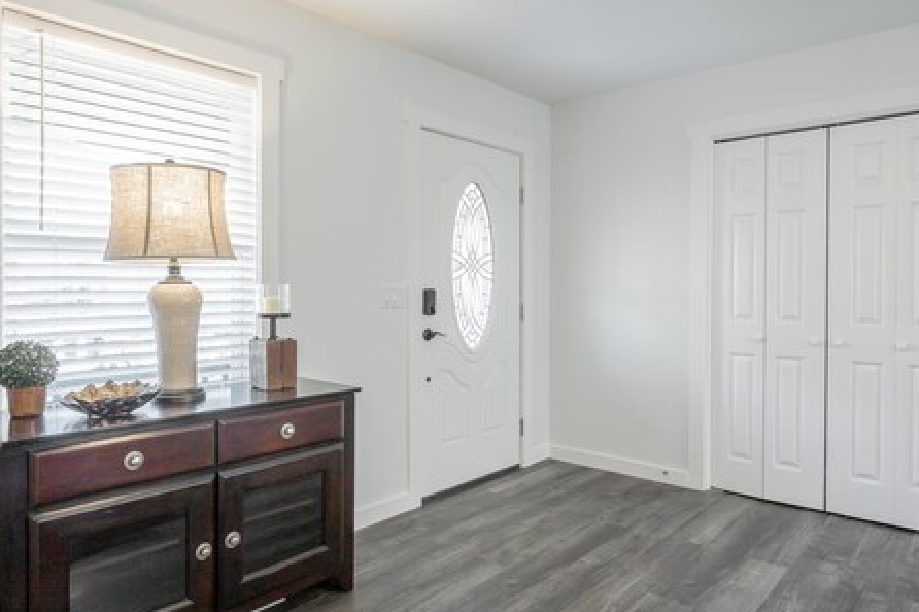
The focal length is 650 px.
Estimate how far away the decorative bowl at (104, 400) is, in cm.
200.6
